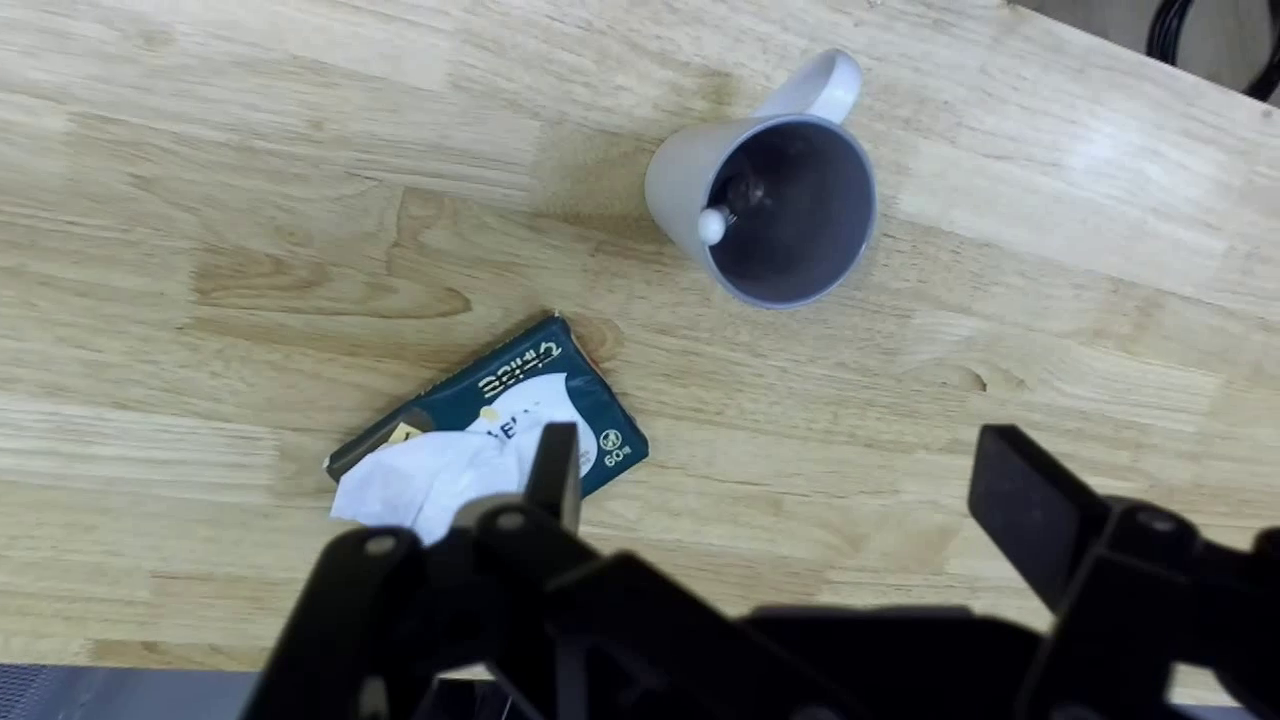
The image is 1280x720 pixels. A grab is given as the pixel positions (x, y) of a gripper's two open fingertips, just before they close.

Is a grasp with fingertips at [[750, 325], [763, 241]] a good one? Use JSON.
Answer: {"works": true}

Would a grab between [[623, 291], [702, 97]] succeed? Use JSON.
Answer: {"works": false, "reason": "slips"}

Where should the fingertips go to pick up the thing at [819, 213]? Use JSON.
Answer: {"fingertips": [[693, 290], [762, 95]]}

